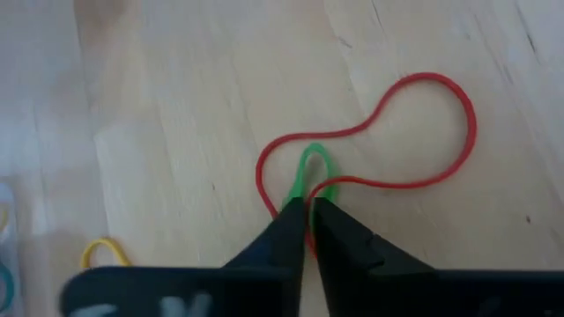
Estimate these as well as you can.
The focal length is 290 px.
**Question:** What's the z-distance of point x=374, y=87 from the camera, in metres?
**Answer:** about 0.103 m

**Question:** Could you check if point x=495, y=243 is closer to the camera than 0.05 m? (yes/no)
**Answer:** no

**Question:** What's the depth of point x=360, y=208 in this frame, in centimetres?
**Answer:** about 10.1 cm

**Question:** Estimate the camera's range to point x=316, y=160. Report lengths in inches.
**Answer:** about 4.3 in

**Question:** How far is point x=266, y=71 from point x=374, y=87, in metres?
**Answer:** about 0.044 m

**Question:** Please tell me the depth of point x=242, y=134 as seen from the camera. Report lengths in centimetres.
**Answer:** about 12.1 cm

